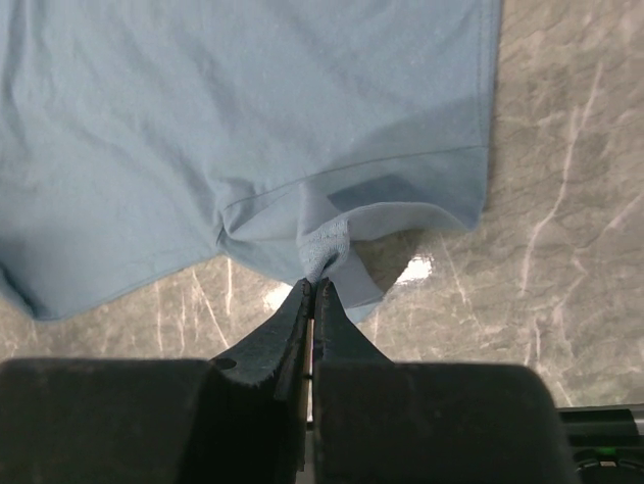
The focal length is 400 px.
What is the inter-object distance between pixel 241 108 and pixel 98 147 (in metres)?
0.155

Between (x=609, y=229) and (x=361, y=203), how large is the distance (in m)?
0.144

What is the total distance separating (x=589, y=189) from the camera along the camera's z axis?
21.5cm

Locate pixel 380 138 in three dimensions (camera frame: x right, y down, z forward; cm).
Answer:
(3.7, -6.6, 25.5)

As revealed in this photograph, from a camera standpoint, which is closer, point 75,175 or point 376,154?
point 376,154

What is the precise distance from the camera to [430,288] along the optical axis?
10.42 inches

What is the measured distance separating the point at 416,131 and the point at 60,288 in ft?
1.316

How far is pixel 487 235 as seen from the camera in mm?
243

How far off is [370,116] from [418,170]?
0.150ft

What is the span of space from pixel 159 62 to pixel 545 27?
0.865 ft

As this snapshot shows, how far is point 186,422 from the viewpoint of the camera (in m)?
0.031

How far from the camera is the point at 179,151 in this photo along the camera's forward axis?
32.0 cm

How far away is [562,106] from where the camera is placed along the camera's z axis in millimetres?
211

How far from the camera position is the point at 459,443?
0.029 meters

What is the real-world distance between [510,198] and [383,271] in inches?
3.66

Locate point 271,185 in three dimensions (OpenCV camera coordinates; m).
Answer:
(-0.037, -0.042, 0.295)

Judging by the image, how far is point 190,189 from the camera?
12.80 inches

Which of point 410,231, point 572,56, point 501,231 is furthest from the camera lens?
point 410,231

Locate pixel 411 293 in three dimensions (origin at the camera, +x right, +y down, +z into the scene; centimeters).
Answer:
(6.1, 3.5, 27.1)

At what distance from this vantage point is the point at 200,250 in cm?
33.6

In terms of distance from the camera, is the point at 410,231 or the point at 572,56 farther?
the point at 410,231

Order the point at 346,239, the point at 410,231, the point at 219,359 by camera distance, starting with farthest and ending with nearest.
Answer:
1. the point at 410,231
2. the point at 346,239
3. the point at 219,359

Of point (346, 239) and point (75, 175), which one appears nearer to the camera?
point (346, 239)
